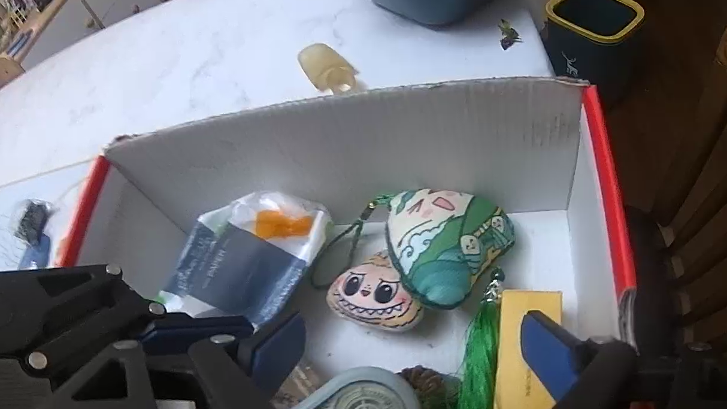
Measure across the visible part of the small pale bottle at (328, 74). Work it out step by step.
Physical span ≈ 3.7 cm
Opposite edges: (314, 88), (345, 58)
Span in the image = √((345 − 314)² + (88 − 58)²) = 43 px
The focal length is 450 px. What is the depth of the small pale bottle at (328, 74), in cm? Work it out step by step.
Distance from the camera = focal length × physical span / span in the image = 450 × 3.7 / 43 = 38.7 cm
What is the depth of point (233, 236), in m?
0.225
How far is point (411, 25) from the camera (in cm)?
39.0
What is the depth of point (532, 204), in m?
0.258
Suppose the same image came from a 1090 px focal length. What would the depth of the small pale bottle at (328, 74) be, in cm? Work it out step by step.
Distance from the camera = focal length × physical span / span in the image = 1090 × 3.7 / 43 = 93.8 cm
